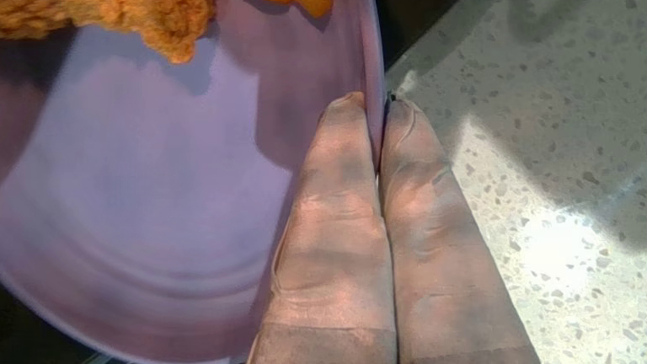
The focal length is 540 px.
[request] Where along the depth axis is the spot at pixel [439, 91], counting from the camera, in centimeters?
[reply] Roughly 18.7 centimeters.
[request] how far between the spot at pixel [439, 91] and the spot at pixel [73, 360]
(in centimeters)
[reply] It's about 22.8 centimeters.
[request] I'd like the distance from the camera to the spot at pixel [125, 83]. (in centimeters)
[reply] About 18.3 centimeters.
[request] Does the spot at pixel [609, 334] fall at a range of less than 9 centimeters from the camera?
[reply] no
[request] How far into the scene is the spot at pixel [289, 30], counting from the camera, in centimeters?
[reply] Its depth is about 14.8 centimeters.
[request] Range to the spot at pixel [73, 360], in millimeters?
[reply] Roughly 281 millimeters from the viewpoint.
